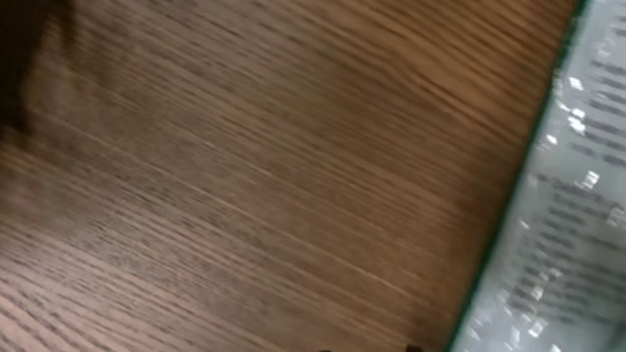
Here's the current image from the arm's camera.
When the surface at x=11, y=268 and the surface at x=538, y=308 are compared by camera distance, the farther is the surface at x=11, y=268.
The surface at x=95, y=121 sits one hundred seventy-two millimetres from the camera.
The scene depth at the surface at x=422, y=108 is one hundred fifty-four millimetres.
In camera coordinates, the surface at x=382, y=349 has a depth of one hundred sixty-three millimetres.
